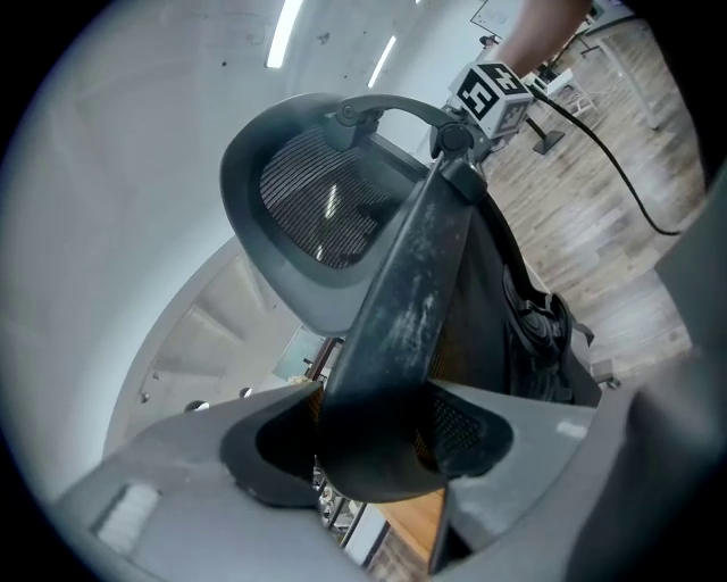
- Give an estimate of the distance between the headrest at (312,210) and point (287,190). Use centimeters. Tell me briefly.
- Straight-line distance, the headrest at (312,210) to point (287,190): 2.9 centimeters.
- Where in the image can you see a dark frame bar?
- (415,297)
- Estimate, in the real 3D scene, the distance from point (416,307) to point (354,363). Use centimeters. Tell me briefly.
- Point (416,307) and point (354,363) are 4.9 centimeters apart.
- what is distance of point (235,198) to the camera
Use centimeters. Tell me briefly.
- Along the camera's viewing axis, point (235,198) is 10.1 centimeters out.
